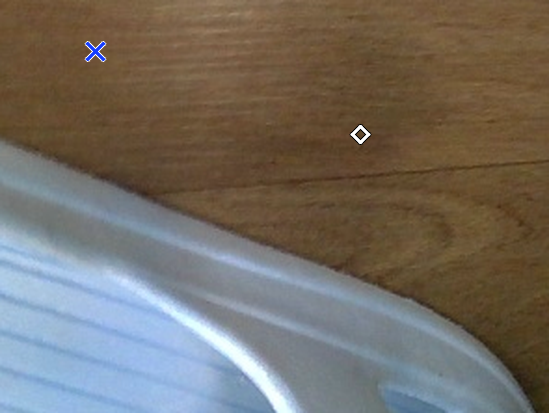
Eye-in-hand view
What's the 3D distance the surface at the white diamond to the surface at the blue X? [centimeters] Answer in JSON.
{"result_cm": 5.5}
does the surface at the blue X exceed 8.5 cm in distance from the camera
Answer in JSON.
{"result": true}
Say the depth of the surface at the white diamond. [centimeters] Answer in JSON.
{"result_cm": 15.2}
